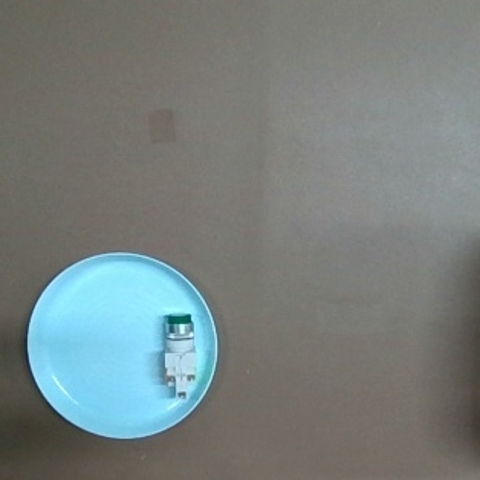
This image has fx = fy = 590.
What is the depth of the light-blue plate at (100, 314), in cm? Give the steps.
Physical span ≈ 18.7 cm
Edges: (28, 345), (217, 345)
Span in pixels = 217 − 28 = 189 px
Distance from the camera = focal length × physical span / span in pixels = 590 × 18.7 / 189 = 58.4 cm
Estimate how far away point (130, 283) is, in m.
0.581
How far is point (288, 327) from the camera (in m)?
0.596
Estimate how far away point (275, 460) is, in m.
0.618
